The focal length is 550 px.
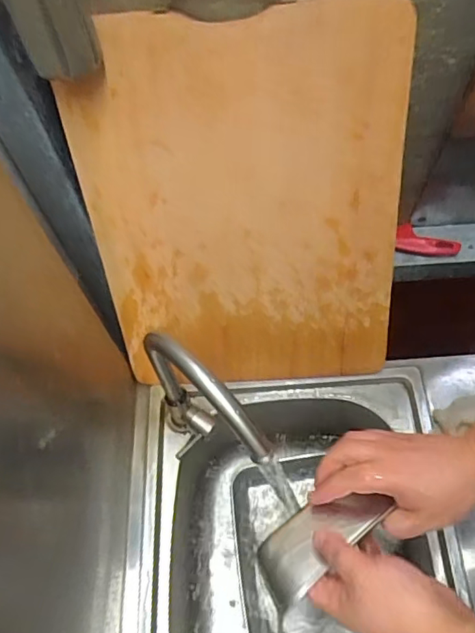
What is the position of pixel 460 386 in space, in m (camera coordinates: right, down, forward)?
(0.282, 0.088, 0.680)

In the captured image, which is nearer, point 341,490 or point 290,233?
point 341,490

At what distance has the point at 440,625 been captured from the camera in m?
0.360

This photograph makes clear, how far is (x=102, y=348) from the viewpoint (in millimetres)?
647

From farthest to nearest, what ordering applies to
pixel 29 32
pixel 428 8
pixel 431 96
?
pixel 431 96 > pixel 428 8 > pixel 29 32

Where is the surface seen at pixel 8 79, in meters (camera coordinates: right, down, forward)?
(-0.182, -0.189, 0.451)

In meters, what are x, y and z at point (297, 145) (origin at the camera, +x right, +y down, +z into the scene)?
(0.056, -0.156, 0.503)

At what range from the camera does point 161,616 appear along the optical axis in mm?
608

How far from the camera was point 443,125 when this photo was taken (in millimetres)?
581

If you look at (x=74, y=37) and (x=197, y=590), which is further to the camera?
(x=197, y=590)

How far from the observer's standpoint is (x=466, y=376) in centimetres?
68.0

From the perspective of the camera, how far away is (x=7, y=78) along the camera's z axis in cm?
45.0

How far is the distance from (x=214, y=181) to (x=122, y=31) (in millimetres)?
148

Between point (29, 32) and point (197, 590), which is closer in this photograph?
point (29, 32)

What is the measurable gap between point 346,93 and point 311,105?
0.107ft

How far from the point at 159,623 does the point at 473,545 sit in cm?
35.7

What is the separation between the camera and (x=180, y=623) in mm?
675

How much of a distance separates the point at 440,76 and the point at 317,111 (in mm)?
143

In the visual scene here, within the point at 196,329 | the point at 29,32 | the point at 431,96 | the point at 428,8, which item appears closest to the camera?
the point at 29,32

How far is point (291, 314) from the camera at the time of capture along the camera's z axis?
63.7 cm

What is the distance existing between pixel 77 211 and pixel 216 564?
489 mm

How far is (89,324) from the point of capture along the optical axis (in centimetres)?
62.0

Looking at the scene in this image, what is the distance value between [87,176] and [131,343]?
0.215m
